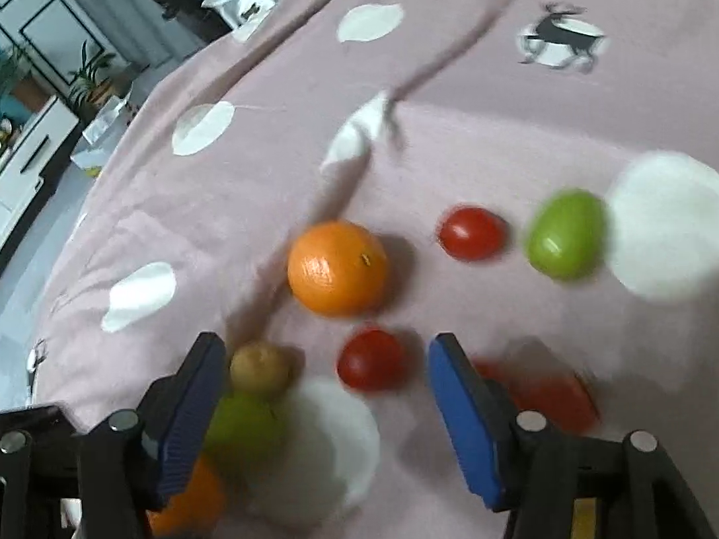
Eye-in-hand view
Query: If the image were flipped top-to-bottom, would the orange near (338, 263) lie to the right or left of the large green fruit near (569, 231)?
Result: left
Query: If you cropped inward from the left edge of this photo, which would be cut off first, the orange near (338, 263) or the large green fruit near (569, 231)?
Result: the orange
